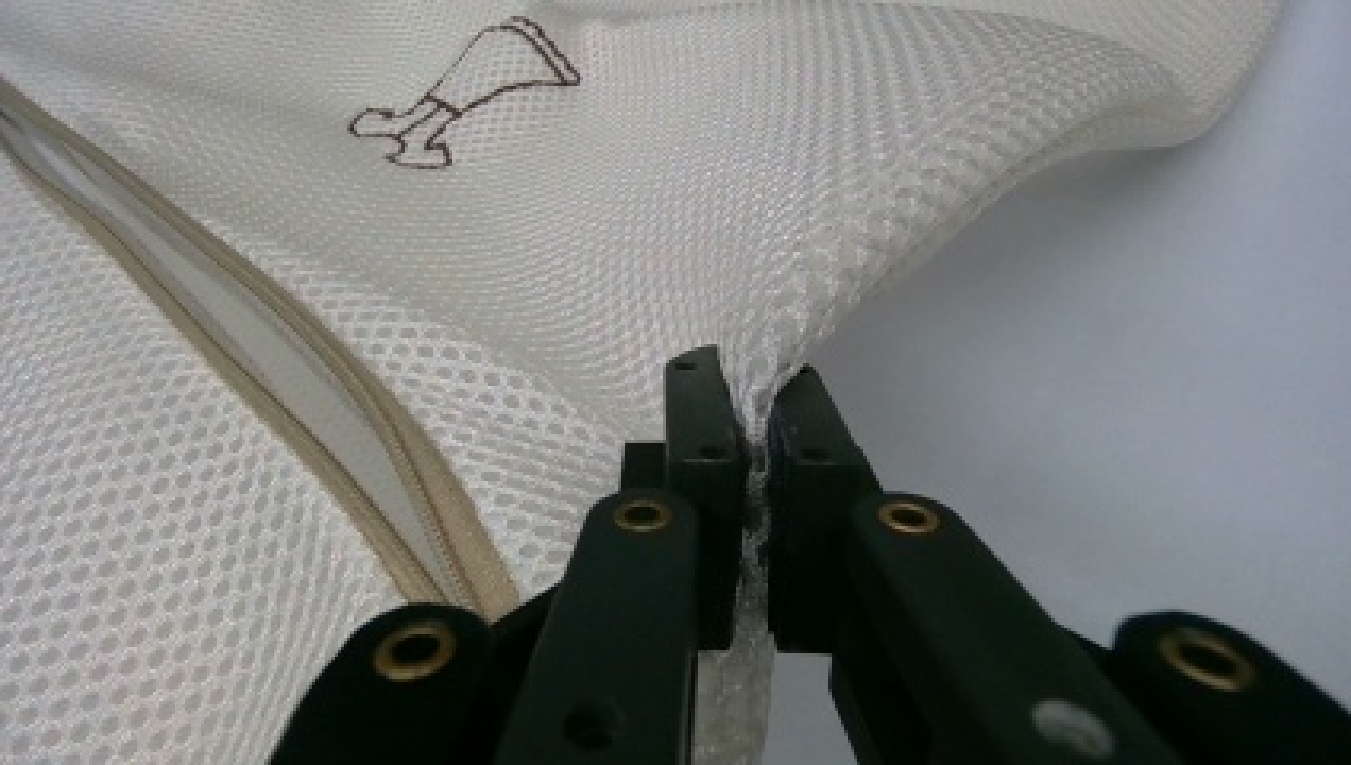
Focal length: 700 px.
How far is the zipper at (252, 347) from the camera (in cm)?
16.7
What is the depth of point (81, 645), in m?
0.113
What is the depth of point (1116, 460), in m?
0.172
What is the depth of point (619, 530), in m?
0.069
